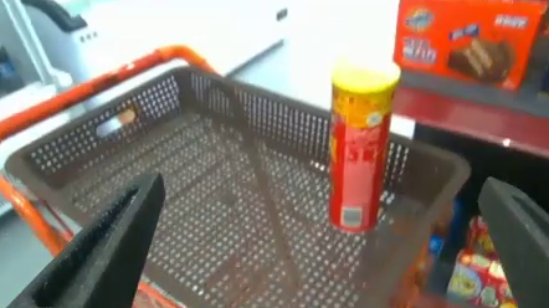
Who is nearer to the camera, the cracker box at (467, 32) or the can at (365, 82)?
A) the cracker box
B) the can
Answer:
B)
How wide do my fingers need to spread to hold the can at (365, 82)?
A) 52 cm
B) 26 cm
C) 6 cm
D) 13 cm
Answer:
C)
Find the distance between the can at (365, 82) and the cracker box at (467, 32).
A) 21 cm
B) 11 cm
C) 41 cm
Answer:
A)
